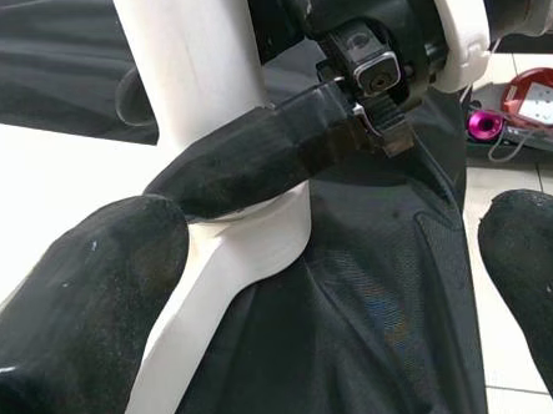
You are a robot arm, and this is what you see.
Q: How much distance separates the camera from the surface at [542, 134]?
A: 106 cm.
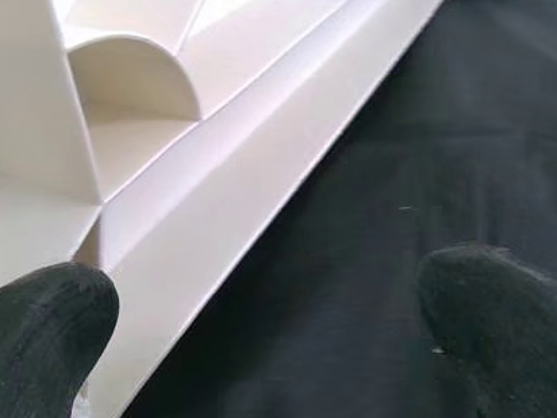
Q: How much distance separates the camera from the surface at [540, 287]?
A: 8 cm.
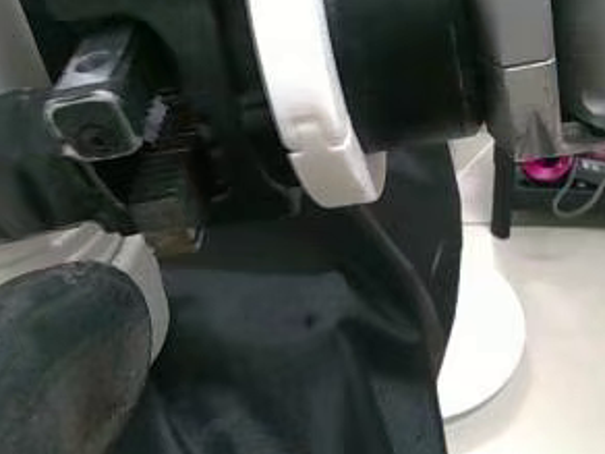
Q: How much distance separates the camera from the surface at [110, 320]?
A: 9 cm.
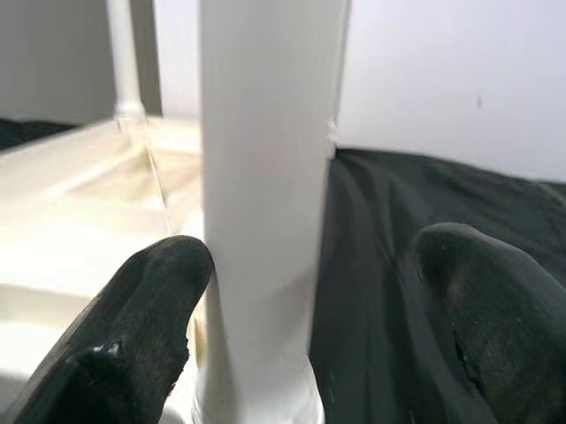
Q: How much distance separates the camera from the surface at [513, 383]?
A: 6 cm.
